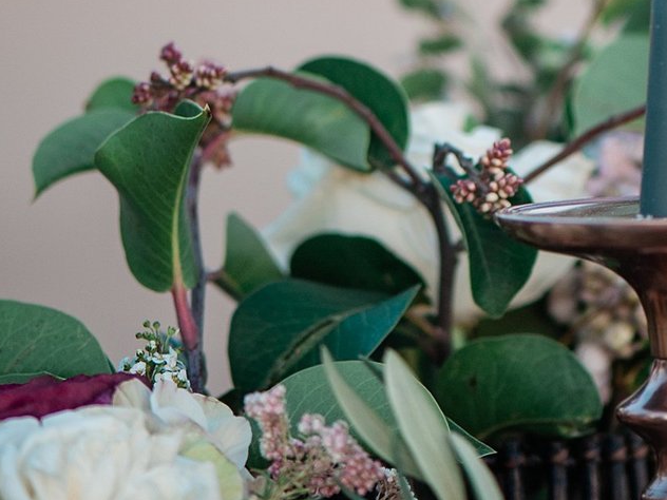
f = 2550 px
Looking at the picture, what's the actual width of the white rose at pixel <405, 213>? Roughly is fine. Looks like 69 mm.
length the white rose at pixel <405, 213> please
Roughly is fine. Roughly 101 mm.
Which is more close to camera, the white rose at pixel <405, 213> or the green-gray leaf at pixel <3, 344>? Pretty sure it's the green-gray leaf.
What distance separates the white rose at pixel <405, 213> from the green-gray leaf at pixel <3, 344>? Roughly is fine. It comes to 152 mm.
